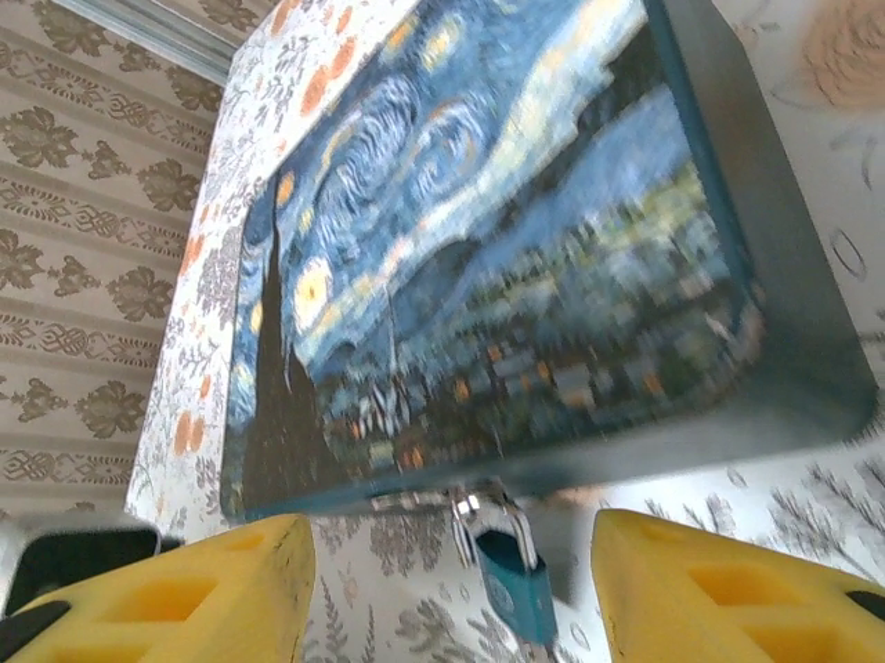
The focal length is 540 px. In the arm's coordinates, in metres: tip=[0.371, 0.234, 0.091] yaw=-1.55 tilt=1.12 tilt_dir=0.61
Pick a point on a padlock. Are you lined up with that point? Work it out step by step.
Padlock: at (519, 591)
Going straight down, the gripper lands at: (459, 536)
Offset right in the picture ≈ -0.033 m (measured parallel to the ground, though from here the point appears right of the landing spot)
Offset up in the picture ≈ -0.011 m
Picture right, in the arm's axes = (cos(yaw), sin(yaw)) = (cos(-1.55), sin(-1.55)) = (0.021, -1.000)
Picture up, in the arm's axes = (-sin(yaw), cos(yaw)) = (1.000, 0.021)
Move = offset right × picture right + offset up × picture up = -0.033 × (0.021, -1.000) + (-0.011) × (1.000, 0.021) = (-0.012, 0.033) m
Goal = tip + move = (0.371, 0.234) + (-0.012, 0.033) = (0.359, 0.267) m
Length of the move = √((-0.012)² + 0.033²) = 0.035 m
Lined up (within 0.02 m)? 0.035 ≥ 0.02, so no
